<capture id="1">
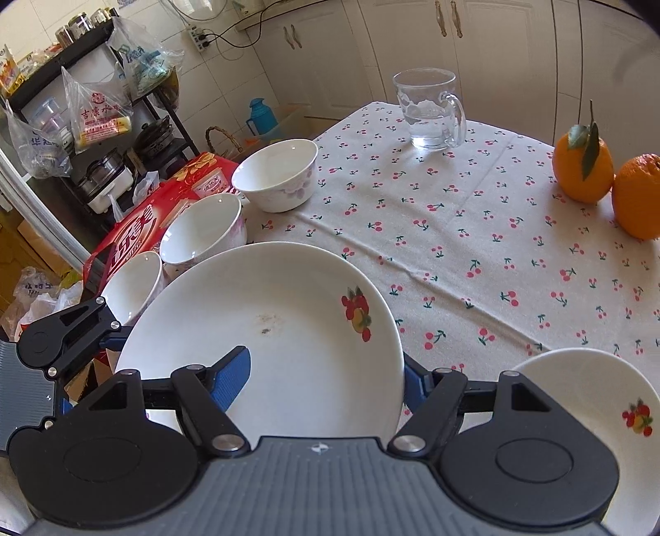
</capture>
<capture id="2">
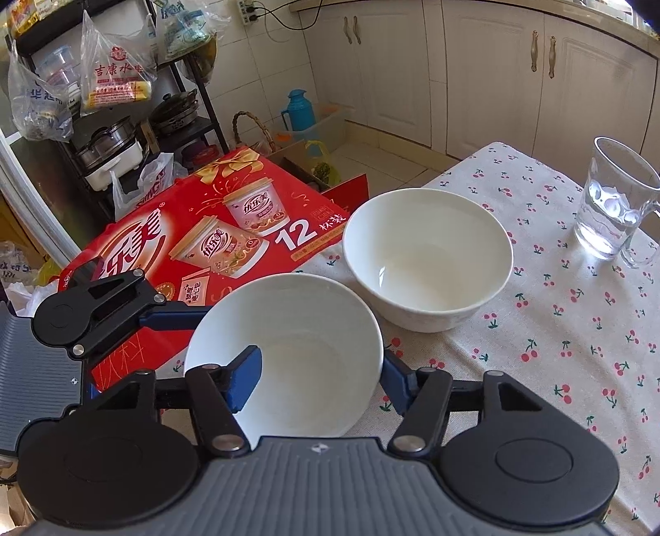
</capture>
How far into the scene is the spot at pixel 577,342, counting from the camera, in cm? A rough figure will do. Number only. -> 17
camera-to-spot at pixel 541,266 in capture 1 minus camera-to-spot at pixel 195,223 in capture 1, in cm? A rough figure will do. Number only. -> -14
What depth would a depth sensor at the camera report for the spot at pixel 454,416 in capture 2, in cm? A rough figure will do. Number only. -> 16
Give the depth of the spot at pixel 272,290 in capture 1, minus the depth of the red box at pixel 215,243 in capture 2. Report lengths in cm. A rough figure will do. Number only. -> -17
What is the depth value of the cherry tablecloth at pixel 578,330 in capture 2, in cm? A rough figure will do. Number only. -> 17
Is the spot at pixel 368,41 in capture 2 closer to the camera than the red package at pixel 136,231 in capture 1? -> no
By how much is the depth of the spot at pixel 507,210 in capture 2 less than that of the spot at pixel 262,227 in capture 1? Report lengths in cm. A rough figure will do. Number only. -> 10
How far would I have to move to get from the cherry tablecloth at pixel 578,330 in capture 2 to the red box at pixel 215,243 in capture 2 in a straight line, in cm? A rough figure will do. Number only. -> 38
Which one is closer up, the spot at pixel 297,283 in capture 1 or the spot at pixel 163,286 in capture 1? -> spot at pixel 297,283 in capture 1
